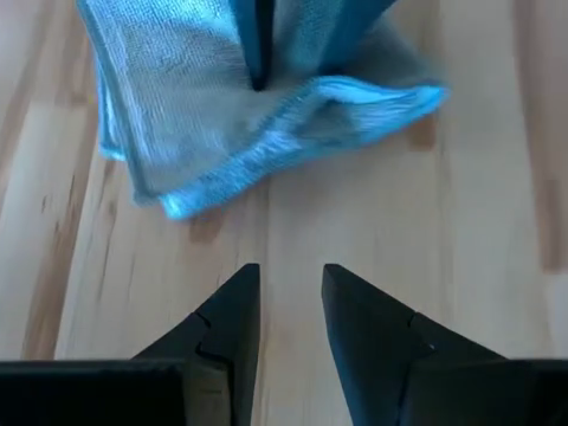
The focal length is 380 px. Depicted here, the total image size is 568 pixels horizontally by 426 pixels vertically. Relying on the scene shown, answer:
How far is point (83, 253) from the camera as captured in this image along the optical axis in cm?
18.3

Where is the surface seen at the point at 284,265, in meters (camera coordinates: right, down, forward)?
(0.000, 0.025, 0.180)

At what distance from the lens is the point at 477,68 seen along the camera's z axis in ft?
0.68

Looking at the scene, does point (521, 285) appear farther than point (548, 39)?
No

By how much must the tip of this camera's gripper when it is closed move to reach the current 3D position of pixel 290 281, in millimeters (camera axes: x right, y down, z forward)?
(-1, 11, 68)

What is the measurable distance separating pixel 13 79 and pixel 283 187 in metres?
0.17

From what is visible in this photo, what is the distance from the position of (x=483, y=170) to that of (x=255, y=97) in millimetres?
118

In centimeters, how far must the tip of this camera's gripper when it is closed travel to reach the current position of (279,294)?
6.9

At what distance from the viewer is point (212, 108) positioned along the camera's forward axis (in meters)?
0.19

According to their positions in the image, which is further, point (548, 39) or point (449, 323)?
point (548, 39)

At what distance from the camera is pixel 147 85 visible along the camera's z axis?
19.7cm

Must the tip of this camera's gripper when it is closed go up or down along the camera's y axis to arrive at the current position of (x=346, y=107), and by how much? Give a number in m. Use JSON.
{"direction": "up", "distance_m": 0.072}

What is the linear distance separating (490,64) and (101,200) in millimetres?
215

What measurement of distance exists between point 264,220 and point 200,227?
3.1 centimetres

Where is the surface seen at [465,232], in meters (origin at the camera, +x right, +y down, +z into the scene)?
(0.084, 0.009, 0.183)

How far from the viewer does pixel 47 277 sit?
0.18 meters

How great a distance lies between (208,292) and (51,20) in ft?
0.63

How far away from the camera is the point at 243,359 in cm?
6.8

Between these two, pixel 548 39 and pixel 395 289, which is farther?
pixel 548 39

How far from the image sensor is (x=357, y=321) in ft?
0.26

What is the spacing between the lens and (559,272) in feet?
0.58

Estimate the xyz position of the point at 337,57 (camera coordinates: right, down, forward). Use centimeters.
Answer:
(2.5, -7.4, 18.4)

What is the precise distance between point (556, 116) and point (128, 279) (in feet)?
0.74

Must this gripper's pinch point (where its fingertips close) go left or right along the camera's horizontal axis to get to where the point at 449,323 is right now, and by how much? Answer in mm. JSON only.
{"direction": "right", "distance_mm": 69}

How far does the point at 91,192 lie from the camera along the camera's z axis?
0.19 metres
